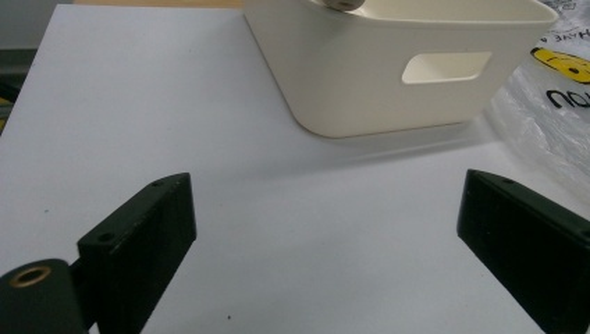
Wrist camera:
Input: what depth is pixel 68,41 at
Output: Around 28.3 centimeters.
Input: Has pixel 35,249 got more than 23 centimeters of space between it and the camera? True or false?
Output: False.
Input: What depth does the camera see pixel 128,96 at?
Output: 24.1 centimeters from the camera.
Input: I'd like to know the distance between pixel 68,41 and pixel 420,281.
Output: Somewhere around 35.7 centimeters.
